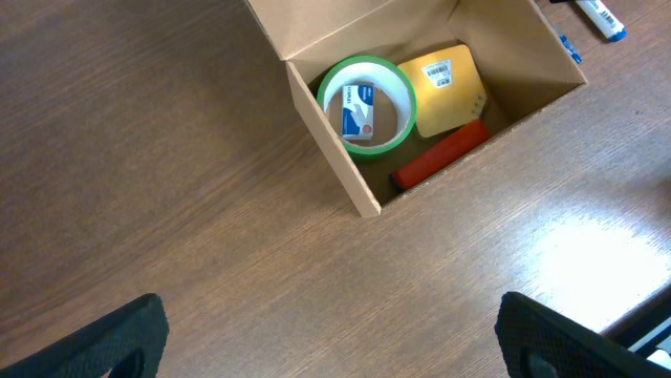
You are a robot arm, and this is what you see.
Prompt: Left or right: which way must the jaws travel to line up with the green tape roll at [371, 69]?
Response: Right.

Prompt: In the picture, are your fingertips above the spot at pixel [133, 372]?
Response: Yes.

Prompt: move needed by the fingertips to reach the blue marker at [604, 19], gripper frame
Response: 11.1 inches to the right, 3.0 inches up, 12.9 inches forward.

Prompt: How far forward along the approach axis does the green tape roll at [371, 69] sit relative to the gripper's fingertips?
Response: 10.3 inches.

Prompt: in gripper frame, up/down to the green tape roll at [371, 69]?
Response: 1.3 inches up.

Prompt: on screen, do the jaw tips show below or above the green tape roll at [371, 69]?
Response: Below.

